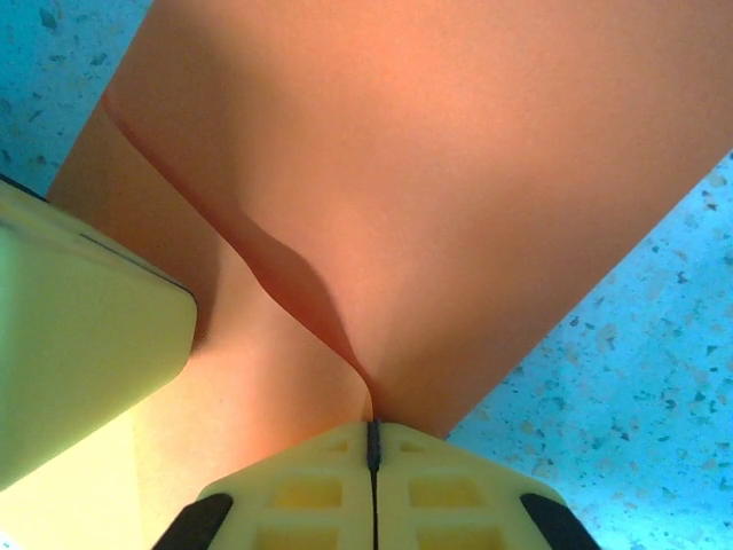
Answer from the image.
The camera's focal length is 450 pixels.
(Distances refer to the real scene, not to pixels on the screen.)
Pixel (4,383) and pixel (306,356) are 50 millimeters apart.
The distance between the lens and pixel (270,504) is 62 millimeters.
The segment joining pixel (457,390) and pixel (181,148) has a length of 73 millimeters.
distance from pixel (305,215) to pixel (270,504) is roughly 50 millimeters
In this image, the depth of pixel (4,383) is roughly 50 millimeters.
